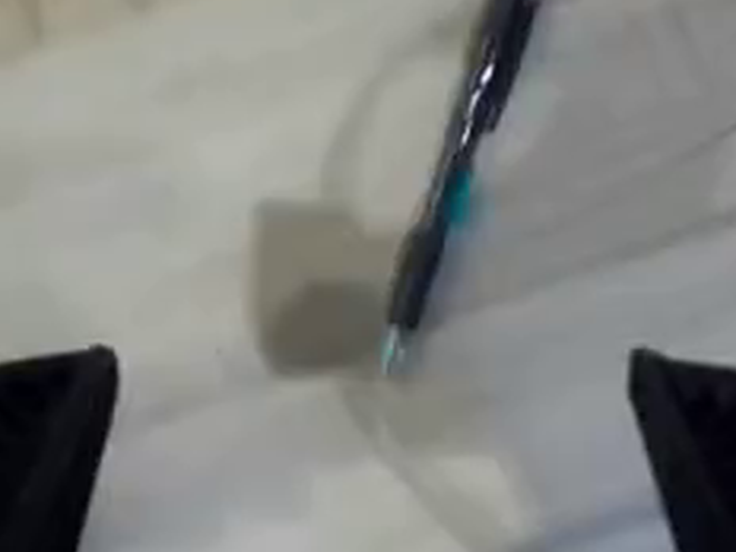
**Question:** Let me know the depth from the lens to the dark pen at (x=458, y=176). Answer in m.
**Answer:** 0.395

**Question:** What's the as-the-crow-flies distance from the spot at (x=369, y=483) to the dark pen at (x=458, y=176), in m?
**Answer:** 0.112

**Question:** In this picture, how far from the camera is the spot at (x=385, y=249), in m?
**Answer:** 0.403

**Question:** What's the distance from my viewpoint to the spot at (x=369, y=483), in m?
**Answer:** 0.409

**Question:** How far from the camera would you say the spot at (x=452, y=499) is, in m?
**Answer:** 0.408

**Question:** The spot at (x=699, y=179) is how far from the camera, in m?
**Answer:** 0.397

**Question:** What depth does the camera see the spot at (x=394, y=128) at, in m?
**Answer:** 0.400

